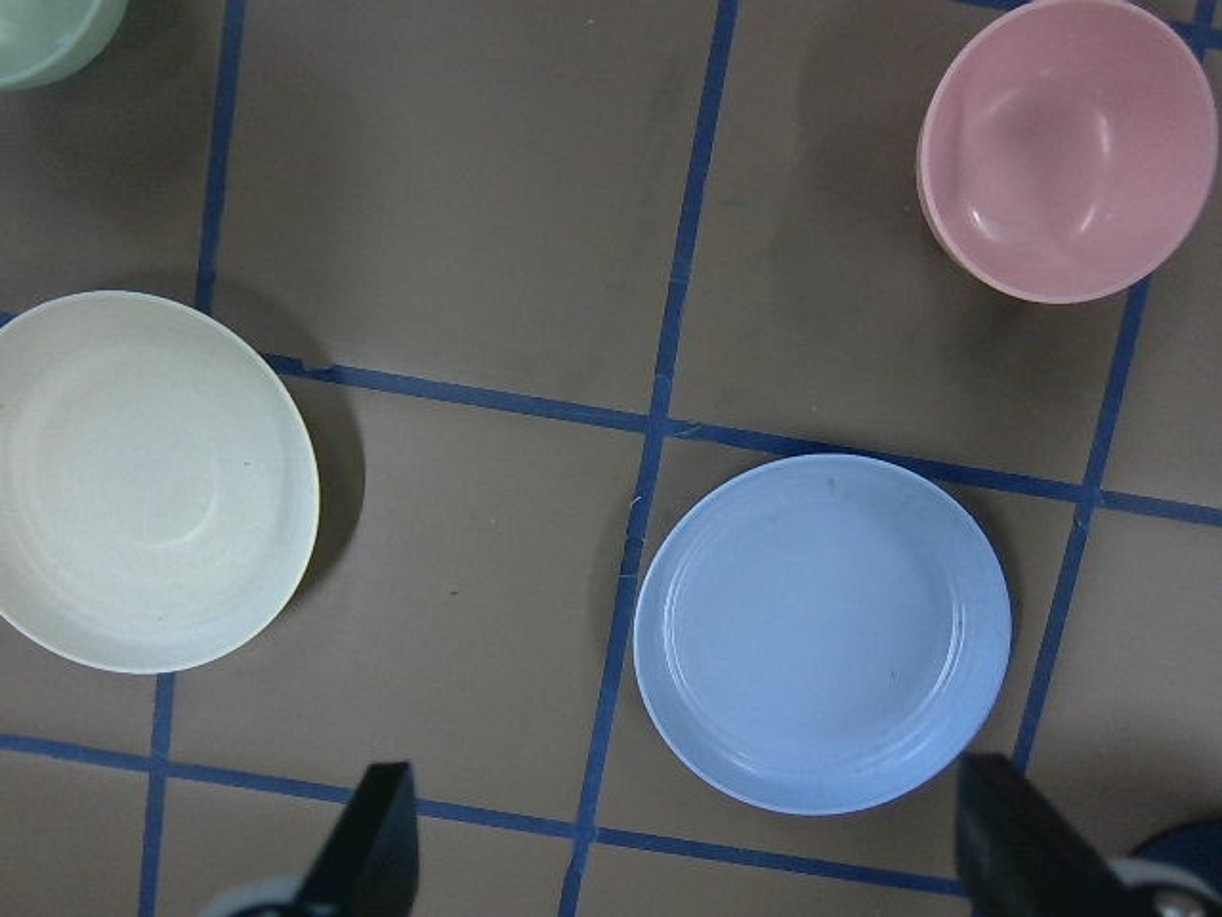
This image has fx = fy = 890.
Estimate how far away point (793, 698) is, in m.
0.501
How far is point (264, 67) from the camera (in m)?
0.452
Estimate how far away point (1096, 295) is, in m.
0.413
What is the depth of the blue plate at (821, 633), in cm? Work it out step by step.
Actual span: about 20.2 cm
Edge pixels: (632, 636), (1011, 636)
Span in the image = 1011 - 632 = 379 px
Distance = focal length * actual span / span in the image = 890 * 20.2 / 379 = 47.4 cm
